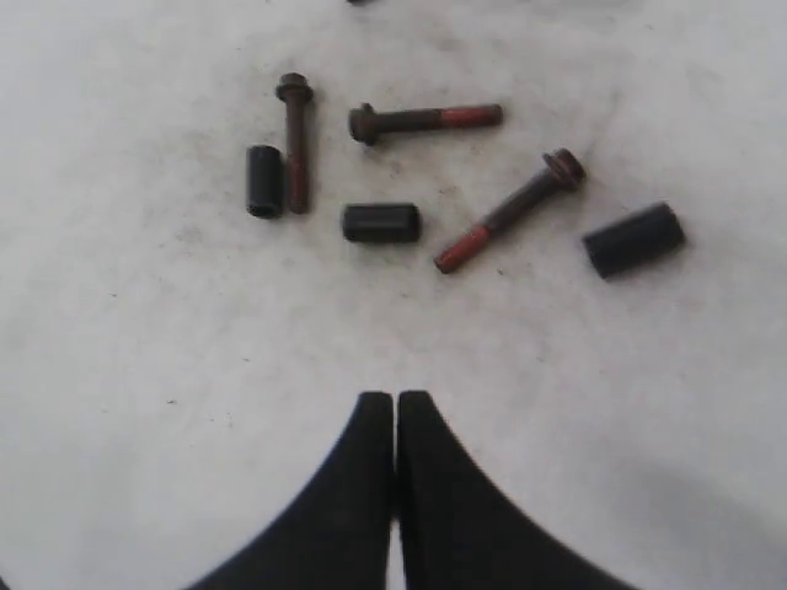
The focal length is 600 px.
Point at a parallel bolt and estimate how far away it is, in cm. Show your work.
Pixel: (367, 123)
Endpoints: (349, 123), (498, 125)
Span in pixels = sqrt((498 - 349)^2 + (125 - 123)^2) = 149 px
True span ≈ 7.3 cm
Depth = focal length * true span / span in pixels = 600 * 7.3 / 149 = 29.4 cm
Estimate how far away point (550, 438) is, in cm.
23.9
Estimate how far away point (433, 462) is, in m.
0.09
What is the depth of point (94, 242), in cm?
36.2
